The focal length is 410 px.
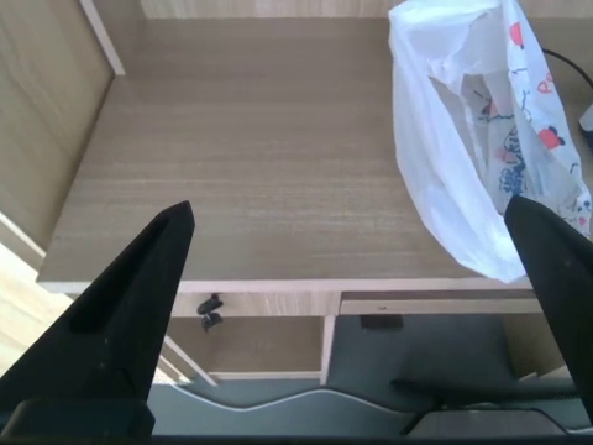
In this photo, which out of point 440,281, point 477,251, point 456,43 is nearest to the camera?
point 477,251

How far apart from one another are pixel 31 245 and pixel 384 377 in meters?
0.866

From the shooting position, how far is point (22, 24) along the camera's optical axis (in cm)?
42.9

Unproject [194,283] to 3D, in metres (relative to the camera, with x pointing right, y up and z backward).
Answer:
(-0.104, -0.064, -0.421)

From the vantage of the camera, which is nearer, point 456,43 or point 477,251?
point 477,251

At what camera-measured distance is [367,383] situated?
1026 mm

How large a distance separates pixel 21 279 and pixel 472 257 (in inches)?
19.93

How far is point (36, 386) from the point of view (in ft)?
0.231

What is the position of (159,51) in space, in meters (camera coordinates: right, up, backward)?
(-0.210, 0.263, -0.635)

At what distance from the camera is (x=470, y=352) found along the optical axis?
41.92 inches

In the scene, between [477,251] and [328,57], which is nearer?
[477,251]

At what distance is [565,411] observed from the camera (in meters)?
1.007

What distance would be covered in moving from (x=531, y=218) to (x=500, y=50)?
18.68 inches

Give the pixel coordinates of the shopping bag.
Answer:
(471, 135)

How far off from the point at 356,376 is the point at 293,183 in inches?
28.54

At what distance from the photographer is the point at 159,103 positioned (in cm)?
56.9

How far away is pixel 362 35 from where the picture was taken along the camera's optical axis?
0.654 m

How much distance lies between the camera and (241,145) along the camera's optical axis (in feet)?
1.714
